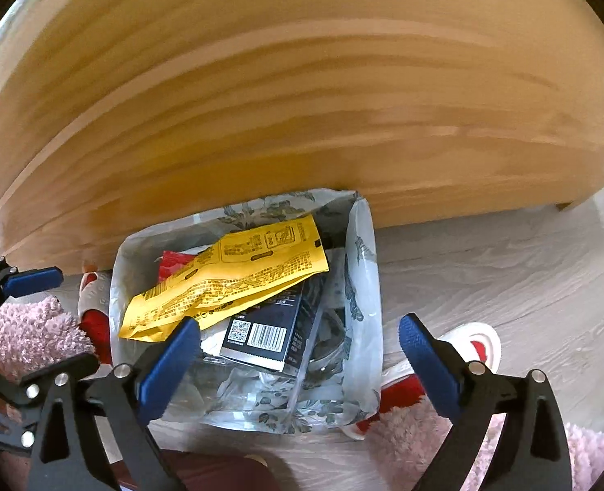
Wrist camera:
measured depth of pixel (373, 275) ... 0.17 metres
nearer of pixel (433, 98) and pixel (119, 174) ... Pixel (433, 98)
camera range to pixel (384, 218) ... 0.30 metres
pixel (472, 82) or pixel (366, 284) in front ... Pixel (472, 82)
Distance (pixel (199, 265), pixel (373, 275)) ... 0.16 metres
